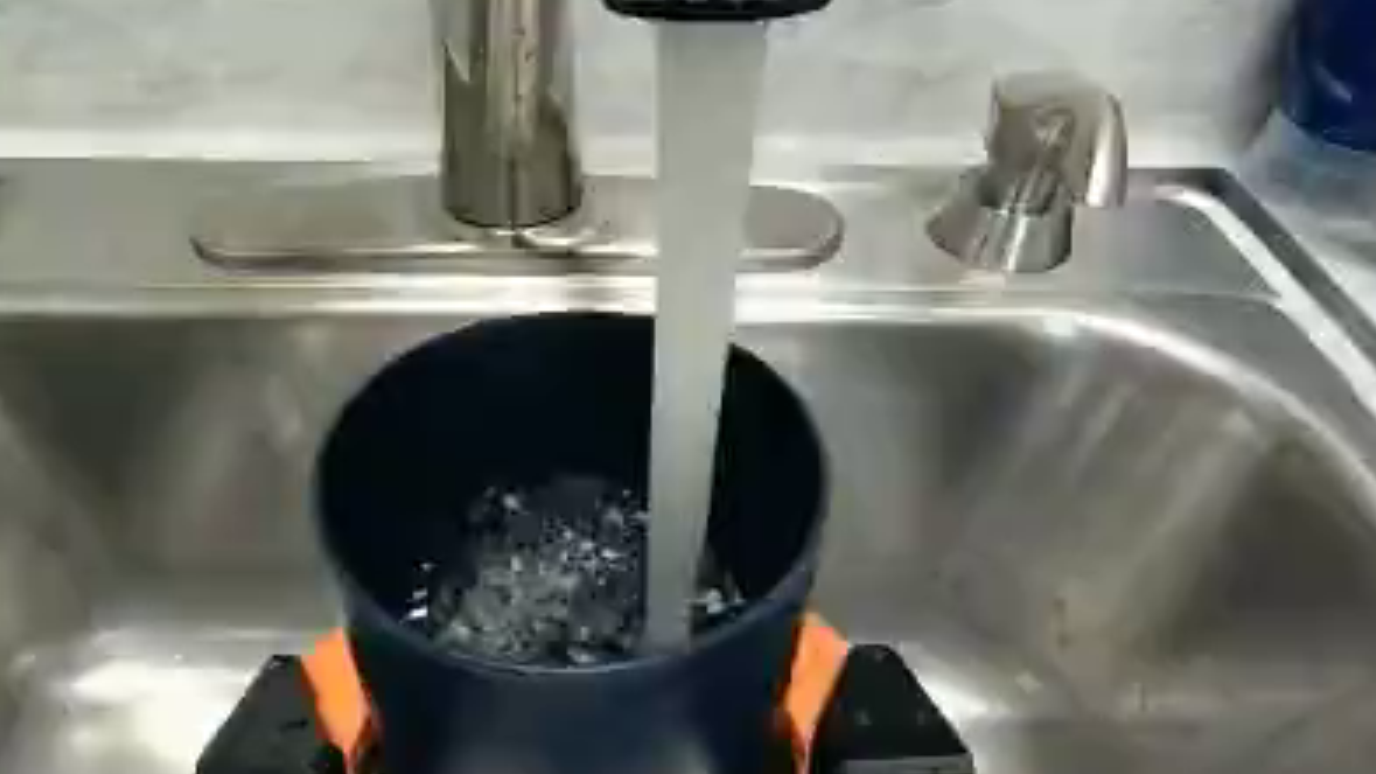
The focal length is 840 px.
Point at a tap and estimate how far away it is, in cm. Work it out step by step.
Position in the image: (1055, 148)
Edge pixels: (999, 269), (1086, 82)
Size in pixels = sqrt((1086 - 999)^2 + (269 - 82)^2) = 206 px
Real size ≈ 7.1 cm
Distance = focal length * real size / size in pixels = 840 * 7.1 / 206 = 29.0 cm
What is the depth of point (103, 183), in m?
0.37
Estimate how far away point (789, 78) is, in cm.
37.1
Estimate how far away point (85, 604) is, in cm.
41.1
